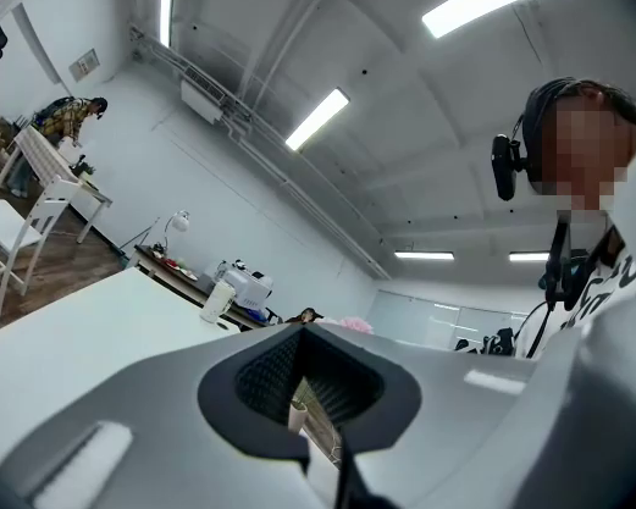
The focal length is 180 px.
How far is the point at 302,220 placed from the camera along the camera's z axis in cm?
396.1

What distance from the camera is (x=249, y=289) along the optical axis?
1419mm

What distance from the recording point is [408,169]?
2.813m

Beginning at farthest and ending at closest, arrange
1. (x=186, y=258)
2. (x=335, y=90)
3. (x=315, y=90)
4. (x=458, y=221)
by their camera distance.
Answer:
1. (x=458, y=221)
2. (x=186, y=258)
3. (x=315, y=90)
4. (x=335, y=90)

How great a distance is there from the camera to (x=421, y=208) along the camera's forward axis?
353.6cm

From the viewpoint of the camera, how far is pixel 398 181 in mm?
3131

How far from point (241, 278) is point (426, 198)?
11.554 feet

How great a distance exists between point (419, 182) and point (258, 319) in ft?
10.932

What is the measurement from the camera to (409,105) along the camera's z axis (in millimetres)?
1858

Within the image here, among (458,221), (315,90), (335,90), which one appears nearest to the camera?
(335,90)

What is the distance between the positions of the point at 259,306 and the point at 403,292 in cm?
421.0

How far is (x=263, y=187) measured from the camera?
3.431 m

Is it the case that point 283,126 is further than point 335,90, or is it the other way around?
point 283,126

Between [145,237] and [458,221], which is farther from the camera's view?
[458,221]

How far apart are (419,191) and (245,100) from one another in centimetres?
369.9

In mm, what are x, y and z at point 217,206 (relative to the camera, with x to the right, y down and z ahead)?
(-1809, -838, 2981)

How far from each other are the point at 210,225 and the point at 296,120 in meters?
2.471

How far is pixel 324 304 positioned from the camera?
434.4 centimetres

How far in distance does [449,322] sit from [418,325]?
0.702m

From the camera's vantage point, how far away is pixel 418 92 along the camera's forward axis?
163.6cm

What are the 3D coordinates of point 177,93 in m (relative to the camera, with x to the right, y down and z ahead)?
(-2.757, -3.129, 2.218)

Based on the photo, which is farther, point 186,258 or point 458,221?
point 458,221

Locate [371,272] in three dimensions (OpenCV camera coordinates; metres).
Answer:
(1.535, 0.537, 5.239)
